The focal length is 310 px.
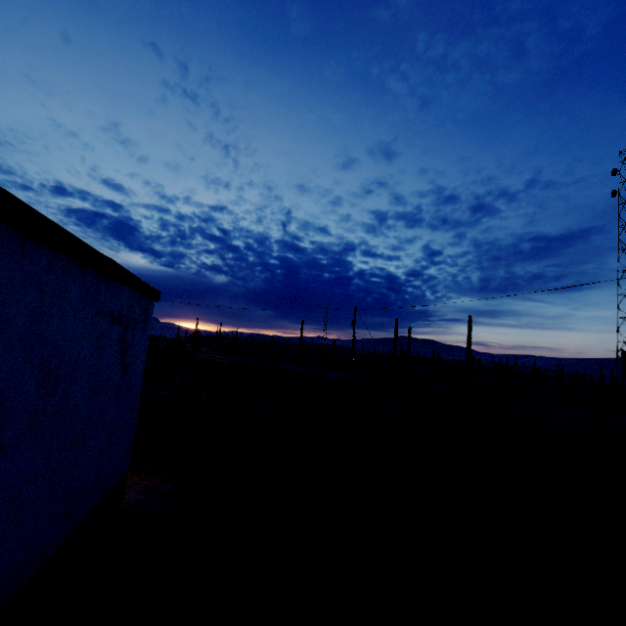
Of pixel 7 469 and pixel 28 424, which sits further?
pixel 28 424

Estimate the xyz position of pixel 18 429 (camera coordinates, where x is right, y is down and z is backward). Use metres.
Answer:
(-3.19, 1.27, -3.39)

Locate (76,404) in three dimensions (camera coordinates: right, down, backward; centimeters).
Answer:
(-345, 133, -457)

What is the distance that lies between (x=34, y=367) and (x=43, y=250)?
4.31ft

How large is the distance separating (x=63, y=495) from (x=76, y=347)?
7.05 ft

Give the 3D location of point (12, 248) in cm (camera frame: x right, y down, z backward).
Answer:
(-289, -62, -301)

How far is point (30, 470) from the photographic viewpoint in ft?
12.1

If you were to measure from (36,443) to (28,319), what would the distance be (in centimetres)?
156

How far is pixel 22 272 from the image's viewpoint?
125 inches

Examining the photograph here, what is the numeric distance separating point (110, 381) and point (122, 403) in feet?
3.27

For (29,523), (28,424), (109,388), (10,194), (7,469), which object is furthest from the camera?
(109,388)

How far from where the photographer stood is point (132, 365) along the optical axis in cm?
671

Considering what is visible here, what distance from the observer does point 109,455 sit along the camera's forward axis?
19.7 ft

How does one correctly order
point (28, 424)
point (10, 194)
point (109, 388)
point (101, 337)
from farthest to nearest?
point (109, 388) > point (101, 337) > point (28, 424) > point (10, 194)

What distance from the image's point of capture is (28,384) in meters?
3.48

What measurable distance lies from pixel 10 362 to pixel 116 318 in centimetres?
253

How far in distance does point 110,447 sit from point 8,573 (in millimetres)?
2570

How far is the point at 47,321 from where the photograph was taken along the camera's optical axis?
3.67m

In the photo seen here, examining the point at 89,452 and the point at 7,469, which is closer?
the point at 7,469

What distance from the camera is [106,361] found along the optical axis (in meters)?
5.38

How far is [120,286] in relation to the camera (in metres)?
5.62

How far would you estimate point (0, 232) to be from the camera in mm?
2846

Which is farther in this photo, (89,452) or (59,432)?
(89,452)
